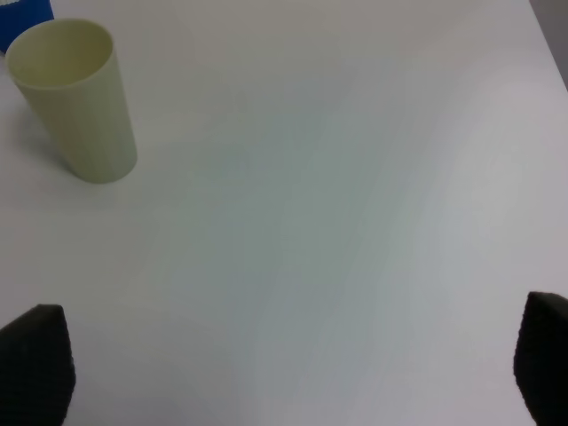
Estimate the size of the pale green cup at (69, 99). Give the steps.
Real size ≈ 12.8 cm
Edge pixels: (52, 20), (87, 180)
Size in the image = √((87 - 52)² + (180 - 20)²) = 164 px
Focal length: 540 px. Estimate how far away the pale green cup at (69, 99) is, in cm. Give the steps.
Distance from the camera = focal length · real size / size in the image = 540 · 12.8 / 164 = 42.1 cm
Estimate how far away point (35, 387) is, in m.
0.10
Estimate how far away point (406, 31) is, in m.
0.61
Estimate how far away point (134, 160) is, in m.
0.46
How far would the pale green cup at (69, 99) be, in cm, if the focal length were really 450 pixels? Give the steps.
Distance from the camera = focal length · real size / size in the image = 450 · 12.8 / 164 = 35.1 cm
